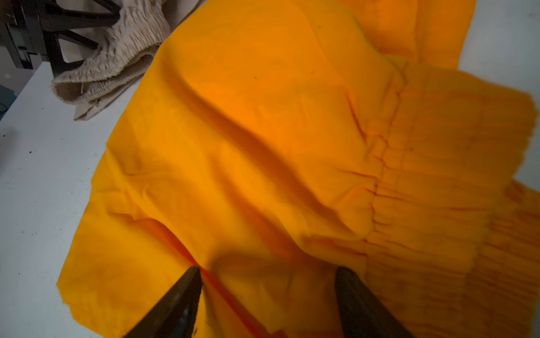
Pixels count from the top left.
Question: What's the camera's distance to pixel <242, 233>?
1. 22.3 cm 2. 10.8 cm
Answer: 2. 10.8 cm

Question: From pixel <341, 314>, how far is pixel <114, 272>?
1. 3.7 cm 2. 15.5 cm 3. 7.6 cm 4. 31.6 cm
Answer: 2. 15.5 cm

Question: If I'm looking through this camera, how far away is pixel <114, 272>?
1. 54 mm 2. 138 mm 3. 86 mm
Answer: 2. 138 mm

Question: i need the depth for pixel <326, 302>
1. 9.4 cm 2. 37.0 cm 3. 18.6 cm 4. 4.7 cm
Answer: 1. 9.4 cm

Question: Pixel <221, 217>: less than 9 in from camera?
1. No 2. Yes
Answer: 2. Yes

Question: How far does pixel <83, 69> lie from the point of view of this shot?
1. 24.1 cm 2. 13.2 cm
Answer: 1. 24.1 cm

